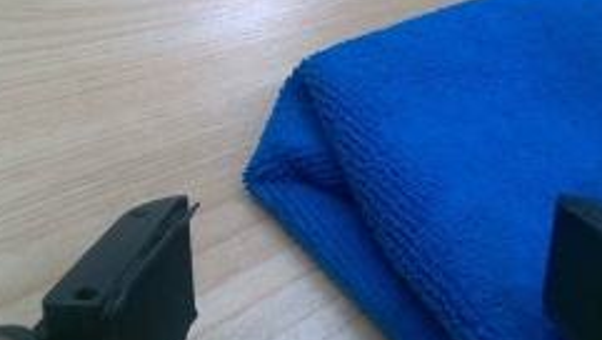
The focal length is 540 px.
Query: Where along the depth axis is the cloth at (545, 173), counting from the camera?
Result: ~13.6 centimetres
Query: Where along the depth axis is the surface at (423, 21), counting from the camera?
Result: ~16.5 centimetres
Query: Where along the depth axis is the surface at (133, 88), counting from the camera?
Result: ~17.1 centimetres
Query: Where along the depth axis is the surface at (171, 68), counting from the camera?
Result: ~17.9 centimetres
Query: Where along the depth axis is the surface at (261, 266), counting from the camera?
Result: ~13.8 centimetres
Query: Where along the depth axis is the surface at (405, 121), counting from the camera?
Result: ~12.6 centimetres
